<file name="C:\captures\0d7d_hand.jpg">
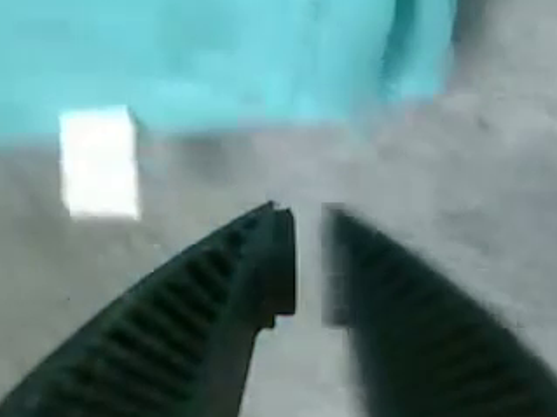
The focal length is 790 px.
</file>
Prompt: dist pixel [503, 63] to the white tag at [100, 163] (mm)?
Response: about 94 mm

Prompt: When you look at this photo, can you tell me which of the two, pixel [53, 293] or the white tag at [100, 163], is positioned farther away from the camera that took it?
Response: pixel [53, 293]

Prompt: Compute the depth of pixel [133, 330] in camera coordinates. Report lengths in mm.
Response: about 105 mm

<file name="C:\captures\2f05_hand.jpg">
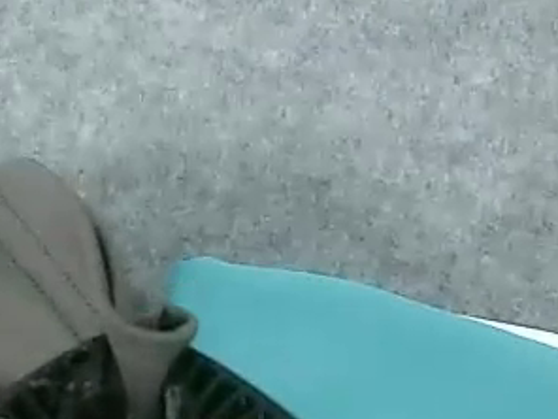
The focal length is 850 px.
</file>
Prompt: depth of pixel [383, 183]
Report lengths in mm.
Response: about 255 mm

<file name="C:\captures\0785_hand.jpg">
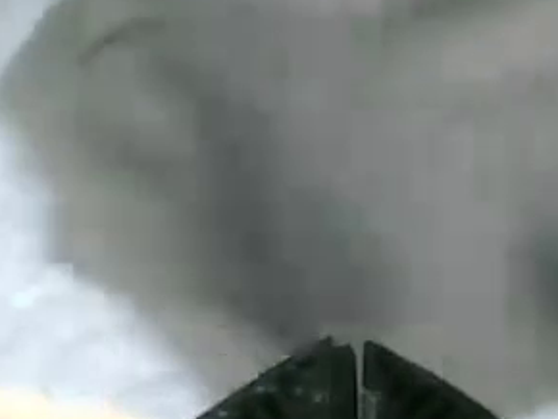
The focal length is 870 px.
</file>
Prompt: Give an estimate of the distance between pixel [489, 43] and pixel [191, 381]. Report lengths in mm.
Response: about 104 mm

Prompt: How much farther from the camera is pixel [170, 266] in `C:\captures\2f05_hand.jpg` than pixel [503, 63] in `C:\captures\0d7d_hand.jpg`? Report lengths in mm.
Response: 76 mm

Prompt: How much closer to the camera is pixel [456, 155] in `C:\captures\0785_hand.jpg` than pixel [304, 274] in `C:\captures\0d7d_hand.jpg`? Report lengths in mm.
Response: 39 mm

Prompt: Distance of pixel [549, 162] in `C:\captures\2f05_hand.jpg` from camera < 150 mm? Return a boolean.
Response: false

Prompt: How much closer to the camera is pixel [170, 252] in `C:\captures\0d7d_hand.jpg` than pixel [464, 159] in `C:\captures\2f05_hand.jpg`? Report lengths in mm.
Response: 61 mm

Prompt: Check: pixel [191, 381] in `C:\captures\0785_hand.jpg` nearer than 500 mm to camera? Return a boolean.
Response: true

